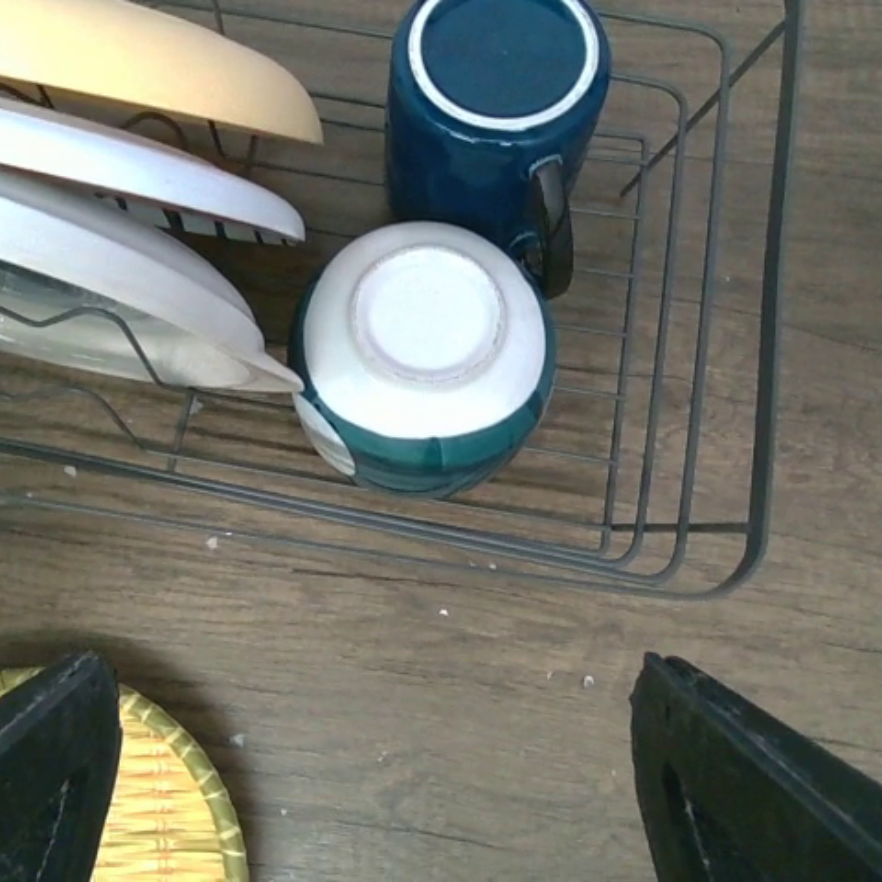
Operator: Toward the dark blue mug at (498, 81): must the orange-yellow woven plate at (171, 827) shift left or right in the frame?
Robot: right
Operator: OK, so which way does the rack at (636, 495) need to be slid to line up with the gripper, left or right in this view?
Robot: left
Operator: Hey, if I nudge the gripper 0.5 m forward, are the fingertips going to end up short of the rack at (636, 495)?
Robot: No
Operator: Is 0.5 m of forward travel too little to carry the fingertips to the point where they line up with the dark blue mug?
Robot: No
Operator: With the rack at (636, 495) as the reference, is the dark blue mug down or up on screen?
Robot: up
